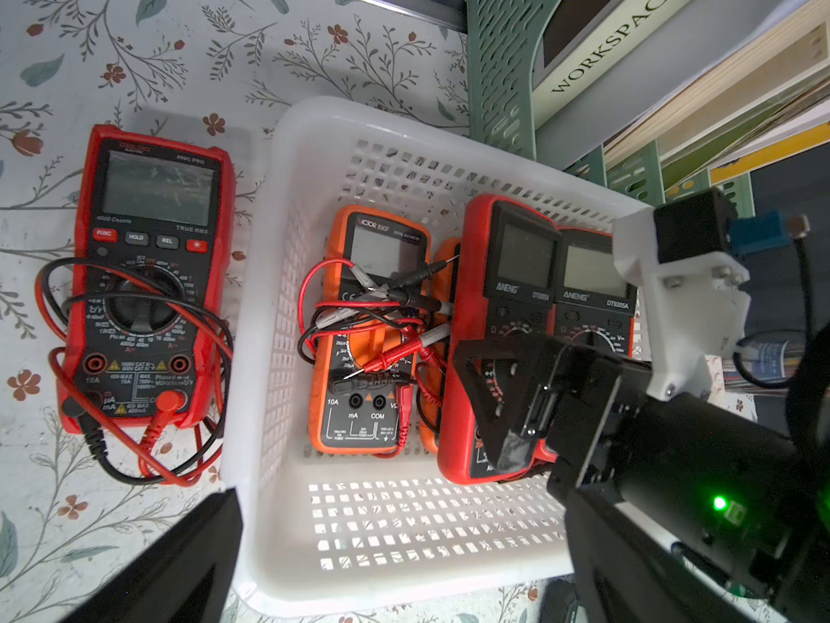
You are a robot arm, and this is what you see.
Input: Which one are the fingertips closer to: the white perforated basket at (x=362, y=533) or the red-and-black multimeter at (x=154, y=204)? Format: JSON
Output: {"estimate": "white perforated basket"}
Input: Along the approach direction, how far must the gripper still advance to reach the red-booted black ANENG multimeter at (x=594, y=310)? In meters, please. Format: JSON
Output: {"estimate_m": 0.203}
Input: Test item: indicate whether the red-booted black ANENG multimeter at (x=594, y=310) is located left or right of the gripper. Format: JSON
Output: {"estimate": "right"}
